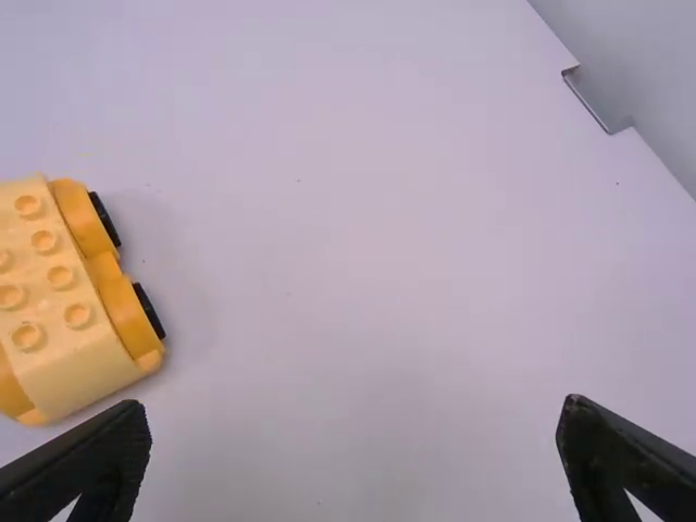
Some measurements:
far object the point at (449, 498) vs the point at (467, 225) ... point at (467, 225)
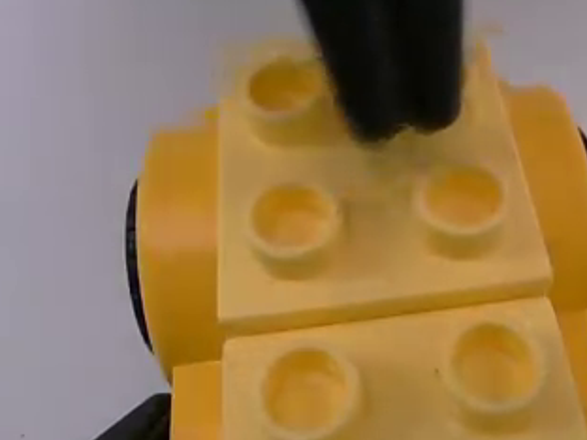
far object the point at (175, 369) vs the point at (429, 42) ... point at (175, 369)
